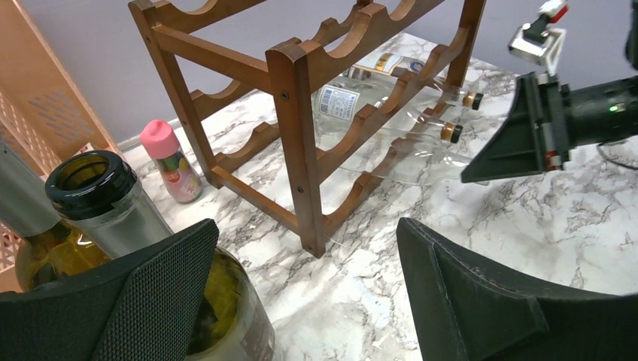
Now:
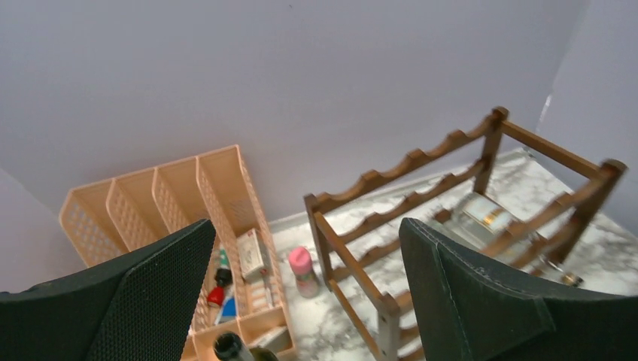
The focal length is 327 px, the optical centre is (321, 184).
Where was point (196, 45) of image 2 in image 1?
out of view
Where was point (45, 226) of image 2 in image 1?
out of view
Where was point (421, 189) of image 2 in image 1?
hidden
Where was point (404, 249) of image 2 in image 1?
on the gripper
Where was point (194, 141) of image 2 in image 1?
out of view
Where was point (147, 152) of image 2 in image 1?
out of view
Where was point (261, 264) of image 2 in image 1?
hidden
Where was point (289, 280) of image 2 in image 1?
[158, 193]
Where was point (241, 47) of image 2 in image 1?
out of view
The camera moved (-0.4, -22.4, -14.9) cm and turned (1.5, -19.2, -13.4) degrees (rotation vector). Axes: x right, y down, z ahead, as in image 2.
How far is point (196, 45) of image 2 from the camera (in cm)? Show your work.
In image 1: out of view, so can't triangulate
Estimated depth: about 52.9 cm
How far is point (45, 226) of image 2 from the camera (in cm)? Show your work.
In image 1: out of view, so can't triangulate
Estimated depth: about 63.1 cm
